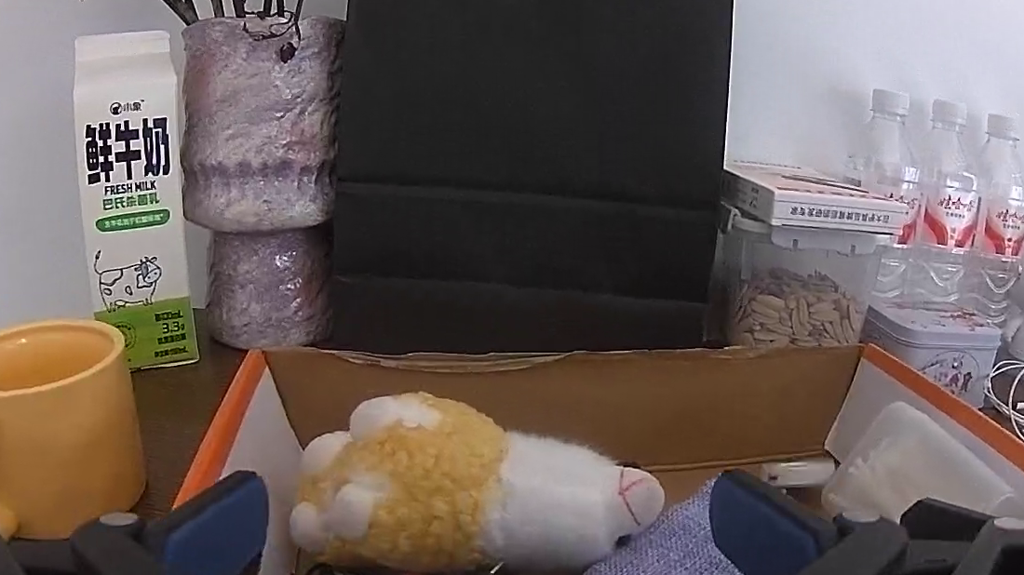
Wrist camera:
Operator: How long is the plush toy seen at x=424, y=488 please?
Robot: 13.4 cm
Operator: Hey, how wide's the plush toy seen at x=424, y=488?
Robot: 4.9 cm
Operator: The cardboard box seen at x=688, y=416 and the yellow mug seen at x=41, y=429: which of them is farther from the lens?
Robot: the cardboard box
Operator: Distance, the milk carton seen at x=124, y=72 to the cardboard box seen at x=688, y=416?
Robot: 40.6 cm
